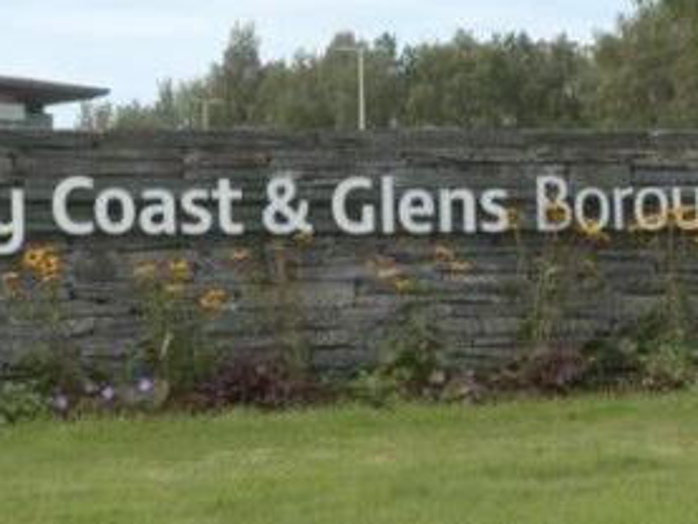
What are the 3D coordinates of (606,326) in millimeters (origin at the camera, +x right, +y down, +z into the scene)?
(1667, 415, 12971)

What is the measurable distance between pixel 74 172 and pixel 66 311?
0.89 metres

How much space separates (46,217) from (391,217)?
2.24 m

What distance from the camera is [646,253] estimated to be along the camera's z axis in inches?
520

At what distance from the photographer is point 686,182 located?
13.4m

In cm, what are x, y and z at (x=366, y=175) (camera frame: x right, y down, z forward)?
(11, -56, 1273)

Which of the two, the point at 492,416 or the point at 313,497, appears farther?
the point at 492,416

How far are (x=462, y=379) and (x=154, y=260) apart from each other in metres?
2.05

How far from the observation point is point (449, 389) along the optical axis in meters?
12.2

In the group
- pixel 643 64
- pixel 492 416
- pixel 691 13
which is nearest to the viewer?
pixel 492 416

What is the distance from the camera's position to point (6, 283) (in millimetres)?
11889

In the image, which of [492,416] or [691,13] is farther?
[691,13]

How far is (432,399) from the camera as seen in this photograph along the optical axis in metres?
12.1

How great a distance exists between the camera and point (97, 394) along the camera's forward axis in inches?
459

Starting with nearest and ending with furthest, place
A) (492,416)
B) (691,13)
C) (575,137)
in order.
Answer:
1. (492,416)
2. (575,137)
3. (691,13)

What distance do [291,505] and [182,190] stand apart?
186 inches

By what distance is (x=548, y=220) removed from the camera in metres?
13.0

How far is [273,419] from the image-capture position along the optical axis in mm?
11108

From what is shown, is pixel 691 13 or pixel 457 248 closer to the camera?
pixel 457 248

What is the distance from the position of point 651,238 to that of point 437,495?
5.43m

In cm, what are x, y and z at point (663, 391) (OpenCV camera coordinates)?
(193, 79, 1229)

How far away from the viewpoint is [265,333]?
12313mm

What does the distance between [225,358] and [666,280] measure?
3071 mm
